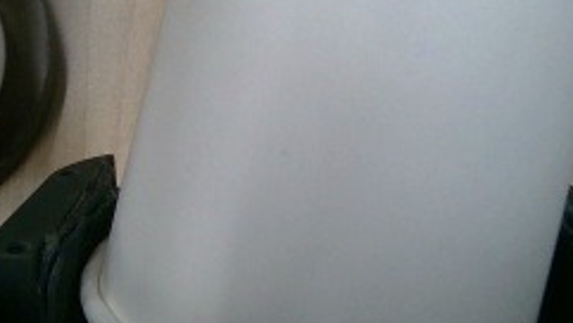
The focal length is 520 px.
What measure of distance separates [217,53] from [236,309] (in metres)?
0.026

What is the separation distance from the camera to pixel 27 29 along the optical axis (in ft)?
0.515

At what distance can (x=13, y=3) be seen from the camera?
157mm

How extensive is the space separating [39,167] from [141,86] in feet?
0.139

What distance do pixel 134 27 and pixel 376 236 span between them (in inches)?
5.72

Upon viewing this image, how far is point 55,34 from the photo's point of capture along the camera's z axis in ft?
0.547

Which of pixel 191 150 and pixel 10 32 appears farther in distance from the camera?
pixel 10 32

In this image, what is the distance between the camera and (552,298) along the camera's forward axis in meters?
0.072

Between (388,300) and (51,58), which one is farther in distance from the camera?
(51,58)

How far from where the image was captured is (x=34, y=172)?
0.161 m

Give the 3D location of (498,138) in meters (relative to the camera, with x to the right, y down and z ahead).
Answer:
(0.021, -0.002, 0.053)

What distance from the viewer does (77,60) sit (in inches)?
6.59

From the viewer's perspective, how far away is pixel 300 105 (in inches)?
1.95

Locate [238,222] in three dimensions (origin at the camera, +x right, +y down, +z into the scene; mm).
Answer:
(-5, 6, 51)

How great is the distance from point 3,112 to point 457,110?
14.4 centimetres

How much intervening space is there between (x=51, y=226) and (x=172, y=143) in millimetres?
22

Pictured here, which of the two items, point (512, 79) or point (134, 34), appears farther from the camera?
point (134, 34)

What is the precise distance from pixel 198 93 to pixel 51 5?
142 mm

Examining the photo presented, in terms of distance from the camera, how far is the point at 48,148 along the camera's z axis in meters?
0.163

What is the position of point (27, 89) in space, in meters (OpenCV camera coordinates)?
(-0.081, -0.023, 0.155)

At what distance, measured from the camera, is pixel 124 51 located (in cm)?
17.0
